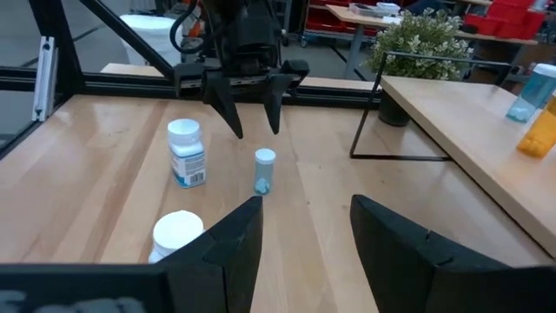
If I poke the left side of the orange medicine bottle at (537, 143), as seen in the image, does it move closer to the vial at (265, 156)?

No

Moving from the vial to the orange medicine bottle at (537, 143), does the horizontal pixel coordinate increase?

Yes

